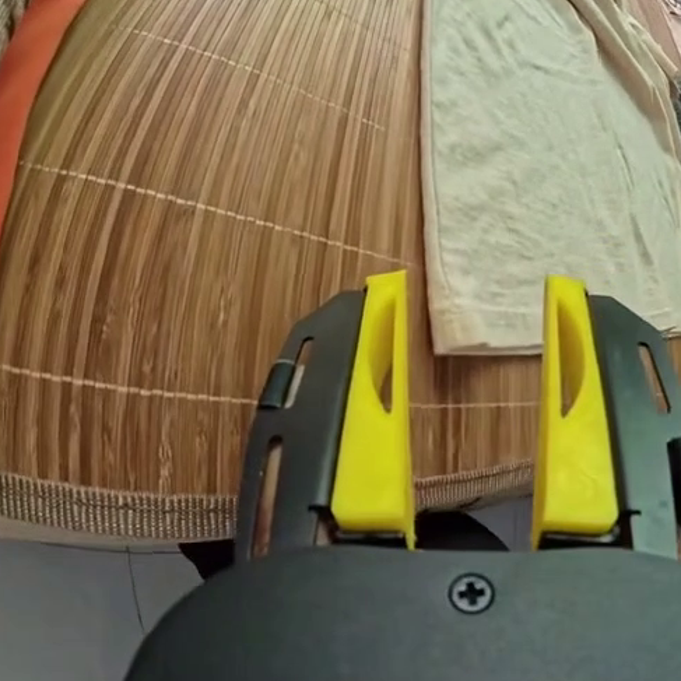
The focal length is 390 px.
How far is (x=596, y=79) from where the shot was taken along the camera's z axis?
13.99 inches

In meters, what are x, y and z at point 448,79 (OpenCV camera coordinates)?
(0.067, -0.187, 0.236)

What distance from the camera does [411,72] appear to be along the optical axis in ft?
0.732

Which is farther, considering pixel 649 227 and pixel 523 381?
pixel 649 227

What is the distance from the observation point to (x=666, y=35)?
2.364ft

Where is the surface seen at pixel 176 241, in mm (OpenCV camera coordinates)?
(-70, -38, 160)

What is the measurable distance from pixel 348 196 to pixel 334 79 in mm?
75

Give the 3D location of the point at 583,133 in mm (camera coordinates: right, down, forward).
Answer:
(244, -218, 319)

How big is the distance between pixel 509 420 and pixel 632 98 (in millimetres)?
585

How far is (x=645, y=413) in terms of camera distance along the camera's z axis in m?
0.065

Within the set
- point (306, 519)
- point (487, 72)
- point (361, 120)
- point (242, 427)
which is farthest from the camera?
point (487, 72)

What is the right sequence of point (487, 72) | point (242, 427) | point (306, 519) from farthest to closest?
point (487, 72), point (242, 427), point (306, 519)

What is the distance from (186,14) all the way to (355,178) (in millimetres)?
132

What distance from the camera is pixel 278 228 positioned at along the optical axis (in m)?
0.180

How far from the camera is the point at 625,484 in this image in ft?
0.188

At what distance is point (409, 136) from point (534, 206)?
0.402 feet

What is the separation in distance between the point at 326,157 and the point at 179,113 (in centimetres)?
7.7

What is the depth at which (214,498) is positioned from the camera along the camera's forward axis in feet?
0.517

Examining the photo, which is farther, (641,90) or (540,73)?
(641,90)

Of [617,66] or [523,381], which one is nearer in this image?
[523,381]

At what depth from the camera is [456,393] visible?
21.9 cm

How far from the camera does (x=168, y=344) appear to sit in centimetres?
15.6

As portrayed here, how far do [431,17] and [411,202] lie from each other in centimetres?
16.7
